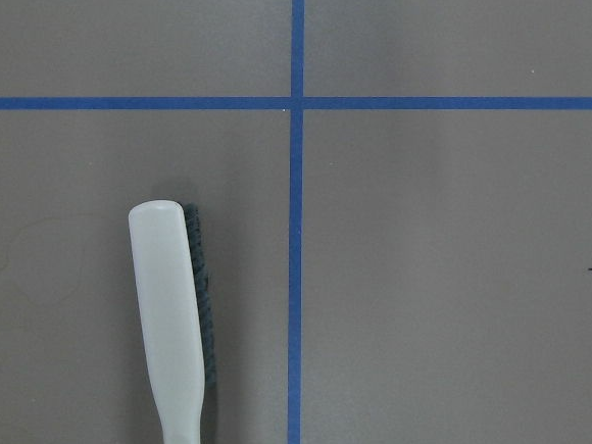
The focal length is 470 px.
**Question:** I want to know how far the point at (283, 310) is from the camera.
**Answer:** The depth is 37.0 centimetres.

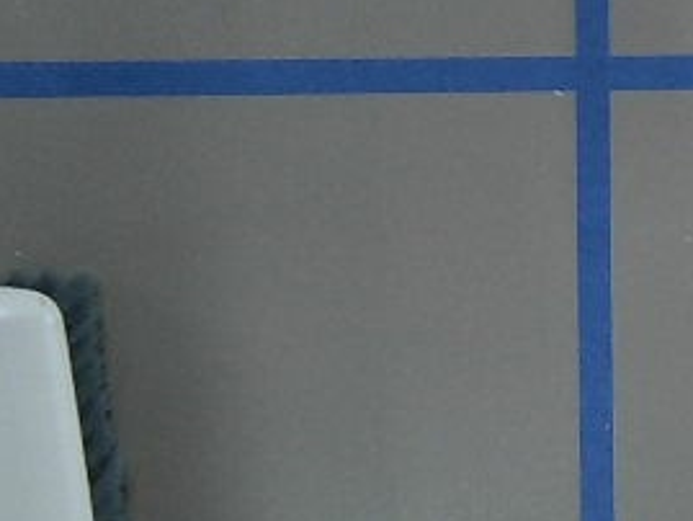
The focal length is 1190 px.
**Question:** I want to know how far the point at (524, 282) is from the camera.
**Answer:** The depth is 34.3 centimetres.

